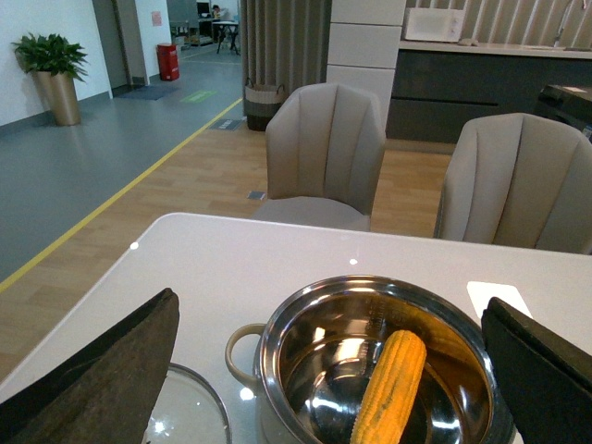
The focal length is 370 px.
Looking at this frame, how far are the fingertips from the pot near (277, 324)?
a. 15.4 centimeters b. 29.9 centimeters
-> b
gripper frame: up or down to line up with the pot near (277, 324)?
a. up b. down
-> b
